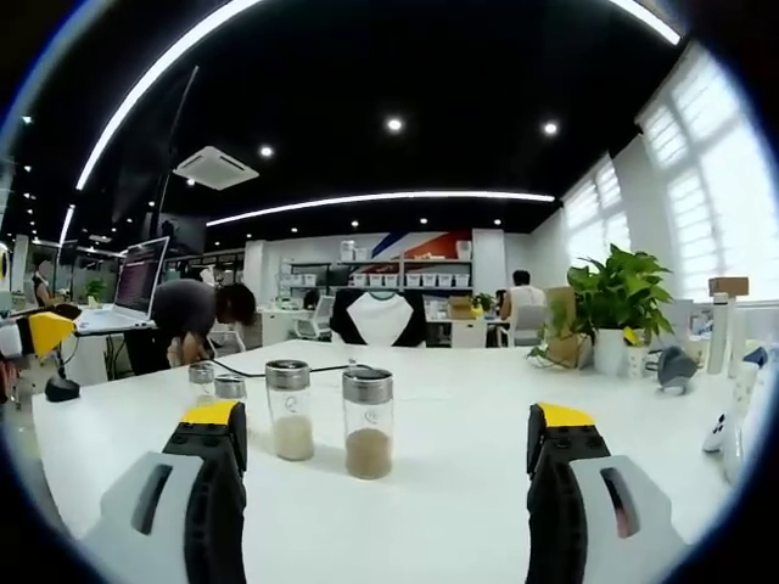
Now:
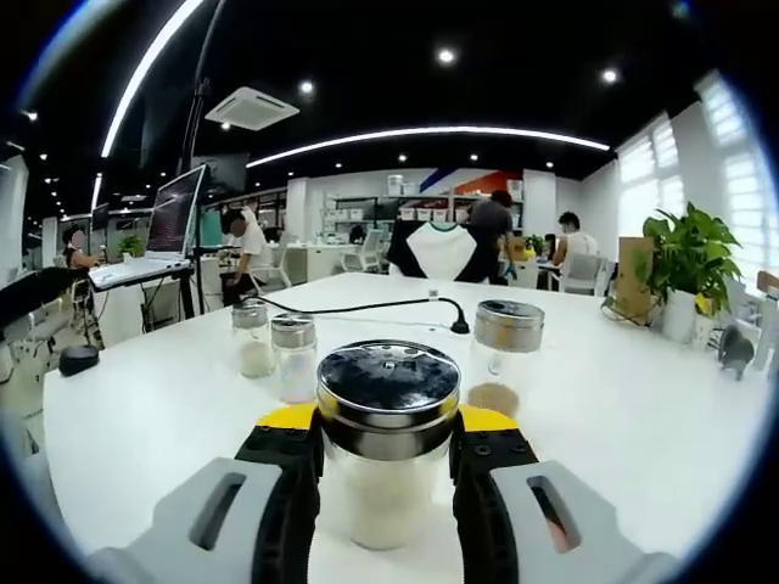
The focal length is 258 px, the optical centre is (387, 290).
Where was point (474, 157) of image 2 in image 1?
[423, 221]
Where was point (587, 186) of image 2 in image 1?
[535, 238]
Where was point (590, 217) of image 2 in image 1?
[540, 268]
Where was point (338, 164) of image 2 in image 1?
[294, 229]
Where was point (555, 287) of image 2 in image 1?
[504, 341]
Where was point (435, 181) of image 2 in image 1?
[386, 246]
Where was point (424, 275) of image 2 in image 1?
[363, 342]
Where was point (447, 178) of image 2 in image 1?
[398, 242]
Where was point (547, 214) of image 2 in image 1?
[496, 271]
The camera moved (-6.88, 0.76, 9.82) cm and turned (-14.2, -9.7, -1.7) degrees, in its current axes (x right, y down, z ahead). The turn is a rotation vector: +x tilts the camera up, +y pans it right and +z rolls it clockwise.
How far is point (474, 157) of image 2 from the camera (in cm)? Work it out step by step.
Match in image 1: (423, 221)
Lens distortion: too large to triangulate
Depth ≈ 437.9 cm
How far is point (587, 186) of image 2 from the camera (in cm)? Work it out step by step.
Match in image 1: (535, 238)
Lens distortion: too large to triangulate
Depth ≈ 361.3 cm
